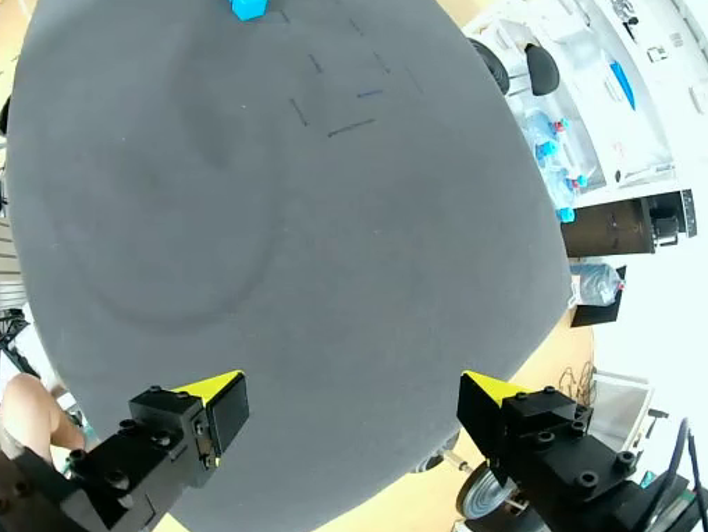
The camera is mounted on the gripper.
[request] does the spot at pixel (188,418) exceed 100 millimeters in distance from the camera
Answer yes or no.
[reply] no
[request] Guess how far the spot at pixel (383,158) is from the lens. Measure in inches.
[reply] Maybe 11.4 inches.
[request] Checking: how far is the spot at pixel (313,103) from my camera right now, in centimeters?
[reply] Depth: 26.6 centimeters.
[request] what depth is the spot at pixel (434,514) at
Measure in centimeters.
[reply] Close to 111.0 centimeters.
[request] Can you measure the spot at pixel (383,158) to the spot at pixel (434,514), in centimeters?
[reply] It's about 170.2 centimeters.
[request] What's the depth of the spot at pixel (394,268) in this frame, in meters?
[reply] 0.290 meters.
